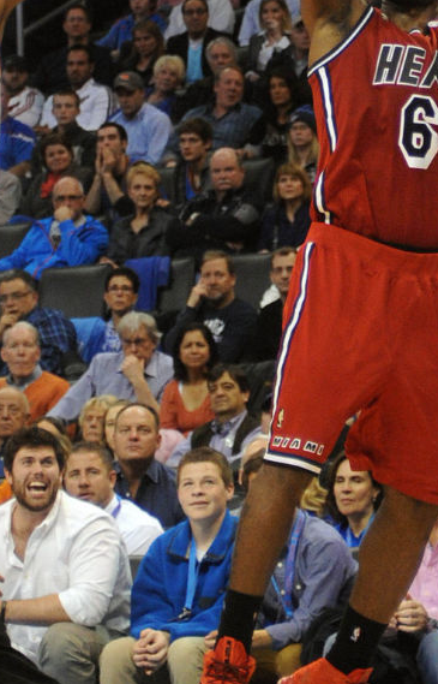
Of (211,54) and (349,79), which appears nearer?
(349,79)

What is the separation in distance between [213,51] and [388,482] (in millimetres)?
8534

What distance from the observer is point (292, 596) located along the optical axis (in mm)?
7799

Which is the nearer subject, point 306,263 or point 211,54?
point 306,263

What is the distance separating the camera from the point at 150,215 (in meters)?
12.0

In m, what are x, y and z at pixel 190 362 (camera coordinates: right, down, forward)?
(-0.17, 0.12, 10.09)

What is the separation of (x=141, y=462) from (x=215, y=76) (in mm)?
4903

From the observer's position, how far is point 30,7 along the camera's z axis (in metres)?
16.2

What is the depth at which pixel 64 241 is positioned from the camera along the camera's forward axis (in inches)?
486

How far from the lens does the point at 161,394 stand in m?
10.6

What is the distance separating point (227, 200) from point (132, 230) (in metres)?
0.74

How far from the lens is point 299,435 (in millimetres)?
4835

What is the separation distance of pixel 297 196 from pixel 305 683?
6.24 metres

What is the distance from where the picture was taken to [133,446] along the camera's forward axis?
8984mm

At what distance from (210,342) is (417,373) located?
206 inches

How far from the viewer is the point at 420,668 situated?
24.6 feet

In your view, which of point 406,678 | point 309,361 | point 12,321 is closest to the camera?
point 309,361

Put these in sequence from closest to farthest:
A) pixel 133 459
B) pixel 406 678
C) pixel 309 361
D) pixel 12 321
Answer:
pixel 309 361
pixel 406 678
pixel 133 459
pixel 12 321

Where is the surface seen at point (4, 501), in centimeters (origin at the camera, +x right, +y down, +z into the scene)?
(-113, 84, 926)

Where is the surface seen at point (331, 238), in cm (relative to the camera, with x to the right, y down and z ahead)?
(32, -29, 491)

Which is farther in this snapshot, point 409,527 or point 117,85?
point 117,85

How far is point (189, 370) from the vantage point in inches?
399

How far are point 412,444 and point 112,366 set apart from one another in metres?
5.84
